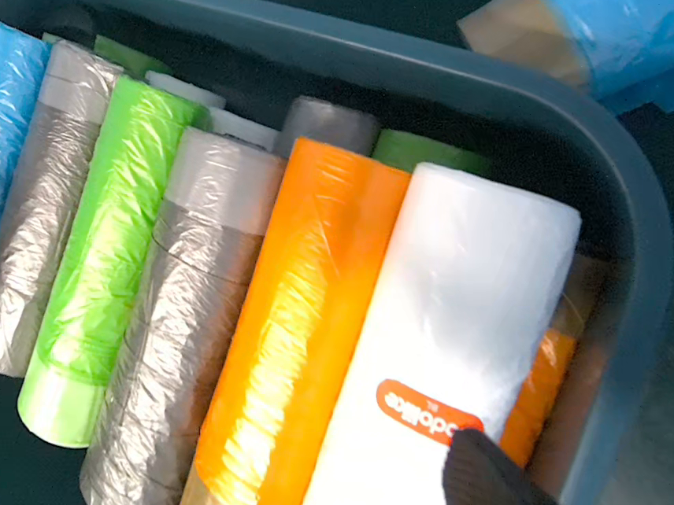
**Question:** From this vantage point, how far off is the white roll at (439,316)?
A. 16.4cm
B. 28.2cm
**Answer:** A.

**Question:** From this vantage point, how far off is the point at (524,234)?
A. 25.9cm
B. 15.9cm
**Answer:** B.

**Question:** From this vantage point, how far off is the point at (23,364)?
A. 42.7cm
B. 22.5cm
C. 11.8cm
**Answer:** B.

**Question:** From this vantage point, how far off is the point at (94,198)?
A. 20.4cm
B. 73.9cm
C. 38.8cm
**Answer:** A.

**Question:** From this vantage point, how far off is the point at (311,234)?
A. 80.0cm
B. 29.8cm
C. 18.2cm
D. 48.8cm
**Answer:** C.

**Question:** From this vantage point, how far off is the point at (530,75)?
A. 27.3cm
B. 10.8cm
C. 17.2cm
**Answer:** C.

